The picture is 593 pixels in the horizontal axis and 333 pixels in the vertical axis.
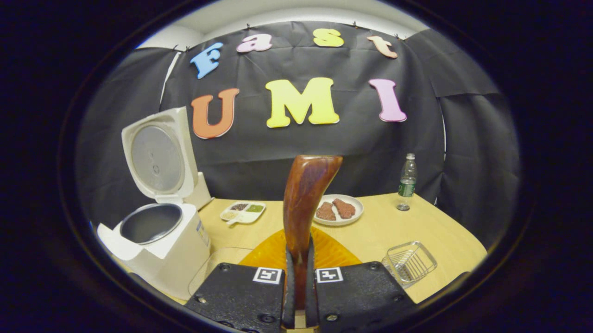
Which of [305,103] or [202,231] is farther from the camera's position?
[305,103]

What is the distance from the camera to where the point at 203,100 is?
0.618 meters

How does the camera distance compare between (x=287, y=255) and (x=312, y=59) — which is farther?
(x=312, y=59)

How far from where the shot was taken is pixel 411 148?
0.657 metres

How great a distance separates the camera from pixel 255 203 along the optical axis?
0.597 m

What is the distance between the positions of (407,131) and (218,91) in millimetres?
1084

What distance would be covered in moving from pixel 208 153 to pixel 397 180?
1.053 meters

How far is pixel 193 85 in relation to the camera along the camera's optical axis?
581 millimetres

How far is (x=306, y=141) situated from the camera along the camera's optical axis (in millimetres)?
682

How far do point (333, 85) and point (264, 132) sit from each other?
44.9cm

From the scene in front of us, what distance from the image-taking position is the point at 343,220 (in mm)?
422

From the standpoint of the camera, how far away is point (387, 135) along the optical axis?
0.651 metres

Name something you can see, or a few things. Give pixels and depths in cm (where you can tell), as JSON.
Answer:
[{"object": "inner pot", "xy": [151, 223]}, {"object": "small divided dish", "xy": [243, 212], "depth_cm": 52.1}, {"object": "clear container", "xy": [207, 267]}, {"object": "wooden spoon", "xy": [306, 199], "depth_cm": 7.7}]

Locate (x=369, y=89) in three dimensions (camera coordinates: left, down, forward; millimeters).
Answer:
(-379, -486, 606)

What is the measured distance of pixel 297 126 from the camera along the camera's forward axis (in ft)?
2.203

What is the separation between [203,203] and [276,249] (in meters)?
0.606

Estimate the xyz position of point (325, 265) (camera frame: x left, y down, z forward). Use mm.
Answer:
(-18, 70, 75)

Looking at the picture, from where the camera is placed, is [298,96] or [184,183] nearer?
[184,183]
